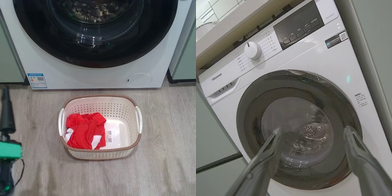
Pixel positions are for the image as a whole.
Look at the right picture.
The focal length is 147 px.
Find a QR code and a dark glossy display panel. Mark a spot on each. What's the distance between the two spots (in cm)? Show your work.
QR code: pixel (343, 36), depth ≈ 43.5 cm
Dark glossy display panel: pixel (298, 23), depth ≈ 45.8 cm
Offset in the image plane ≈ 14.8 cm
Depth offset = 45.8 - 43.5 = 2.3 cm
Distance = √(offset in the image plane² + depth offset²) = √(14.8² + 2.3²) = 15.0 cm
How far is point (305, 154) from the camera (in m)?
0.62
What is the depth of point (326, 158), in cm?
56.5
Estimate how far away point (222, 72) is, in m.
0.56
